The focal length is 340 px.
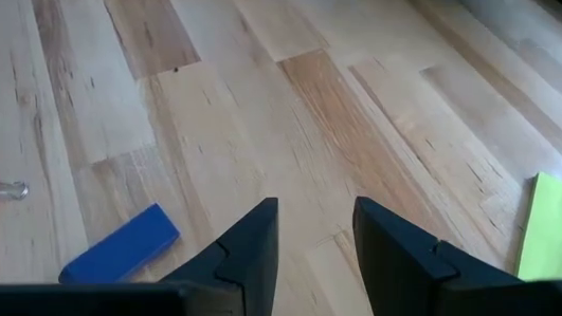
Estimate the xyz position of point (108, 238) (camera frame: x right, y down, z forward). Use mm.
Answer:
(-76, 36, 154)

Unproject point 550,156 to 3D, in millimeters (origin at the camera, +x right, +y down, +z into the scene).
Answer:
(168, -1, 209)

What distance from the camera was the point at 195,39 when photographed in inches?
9.21

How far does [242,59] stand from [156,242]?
0.425 feet

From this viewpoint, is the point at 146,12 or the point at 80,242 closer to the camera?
the point at 80,242

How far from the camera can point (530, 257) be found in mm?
169

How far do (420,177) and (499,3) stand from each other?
0.687 ft

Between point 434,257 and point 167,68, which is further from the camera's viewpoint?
point 167,68

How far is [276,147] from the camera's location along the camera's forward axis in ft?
0.64

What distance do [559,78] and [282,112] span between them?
213 millimetres

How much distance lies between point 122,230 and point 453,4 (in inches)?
11.82

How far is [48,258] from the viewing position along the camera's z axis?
154 mm

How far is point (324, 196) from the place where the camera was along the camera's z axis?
0.596 feet

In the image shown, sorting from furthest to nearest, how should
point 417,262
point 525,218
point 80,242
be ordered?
point 525,218 > point 80,242 > point 417,262

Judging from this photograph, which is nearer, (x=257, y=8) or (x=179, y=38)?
(x=179, y=38)

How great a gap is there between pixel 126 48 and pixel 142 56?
0.044 ft

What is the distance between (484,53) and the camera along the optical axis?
0.26 m

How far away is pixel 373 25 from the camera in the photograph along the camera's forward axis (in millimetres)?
259

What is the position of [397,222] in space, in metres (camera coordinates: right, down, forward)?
(0.029, 0.016, 0.086)

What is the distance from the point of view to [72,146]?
184 mm

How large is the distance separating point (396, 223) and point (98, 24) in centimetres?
23.7

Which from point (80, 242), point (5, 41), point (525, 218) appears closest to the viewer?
point (80, 242)

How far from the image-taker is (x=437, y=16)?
0.898 feet
